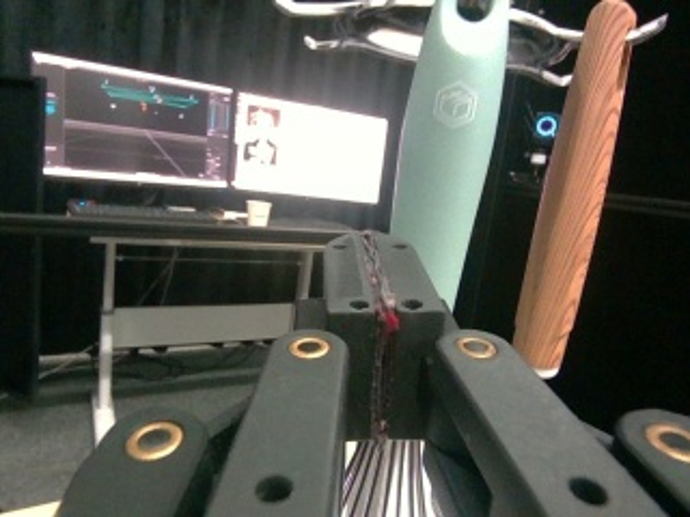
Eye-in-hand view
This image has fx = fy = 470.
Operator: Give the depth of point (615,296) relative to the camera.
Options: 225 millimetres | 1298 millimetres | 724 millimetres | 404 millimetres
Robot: 1298 millimetres
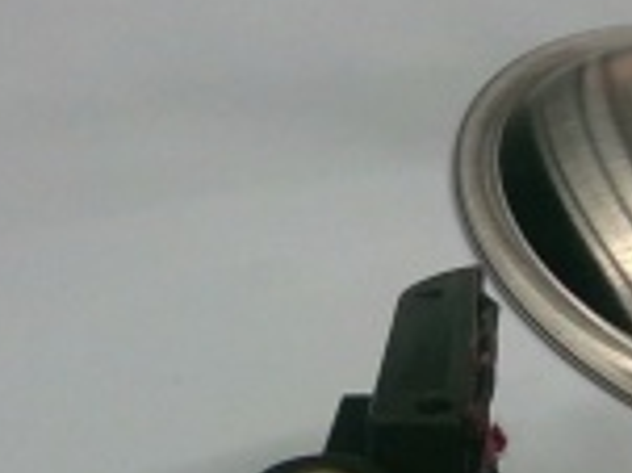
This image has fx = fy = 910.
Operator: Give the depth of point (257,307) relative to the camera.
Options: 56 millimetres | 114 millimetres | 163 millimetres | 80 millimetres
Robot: 163 millimetres
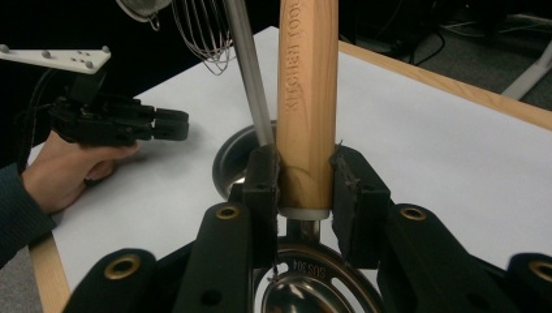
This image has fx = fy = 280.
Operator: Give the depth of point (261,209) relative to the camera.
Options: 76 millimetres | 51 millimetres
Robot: 76 millimetres
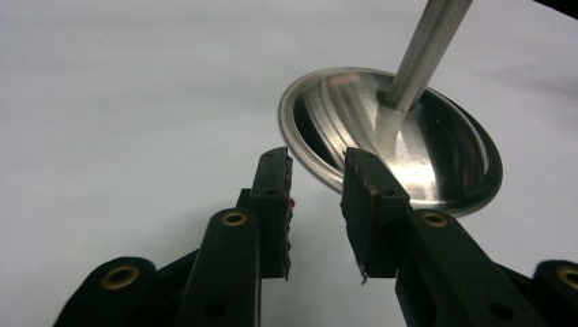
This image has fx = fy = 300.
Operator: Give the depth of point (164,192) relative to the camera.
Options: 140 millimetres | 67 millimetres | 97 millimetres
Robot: 140 millimetres
